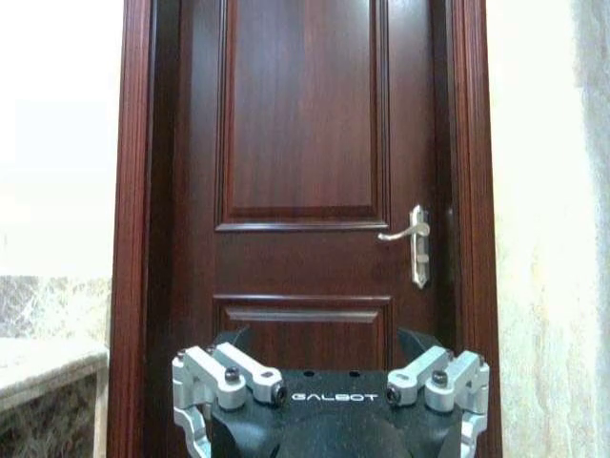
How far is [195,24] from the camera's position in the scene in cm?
84.9

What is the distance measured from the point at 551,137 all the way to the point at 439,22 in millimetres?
310

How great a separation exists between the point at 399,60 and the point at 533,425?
0.665 meters

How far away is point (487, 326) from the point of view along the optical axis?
0.606 m

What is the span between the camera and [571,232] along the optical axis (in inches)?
24.39

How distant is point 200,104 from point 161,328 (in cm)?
44.3

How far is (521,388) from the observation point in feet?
1.989

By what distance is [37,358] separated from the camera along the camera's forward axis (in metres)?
0.578

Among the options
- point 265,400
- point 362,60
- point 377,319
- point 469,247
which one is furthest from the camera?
point 362,60

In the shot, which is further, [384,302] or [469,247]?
[384,302]

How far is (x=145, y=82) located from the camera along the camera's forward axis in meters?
0.729

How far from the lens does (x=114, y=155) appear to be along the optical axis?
2.418 ft

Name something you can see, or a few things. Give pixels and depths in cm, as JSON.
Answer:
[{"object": "door", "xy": [306, 191], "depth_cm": 78.1}]

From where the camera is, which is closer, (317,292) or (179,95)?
(317,292)

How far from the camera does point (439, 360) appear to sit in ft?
0.464

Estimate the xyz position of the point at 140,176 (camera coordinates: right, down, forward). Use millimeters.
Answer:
(-390, -89, 708)

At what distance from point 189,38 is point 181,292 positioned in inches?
20.23

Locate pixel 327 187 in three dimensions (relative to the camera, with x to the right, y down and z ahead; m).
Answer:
(0.042, -0.078, 0.776)
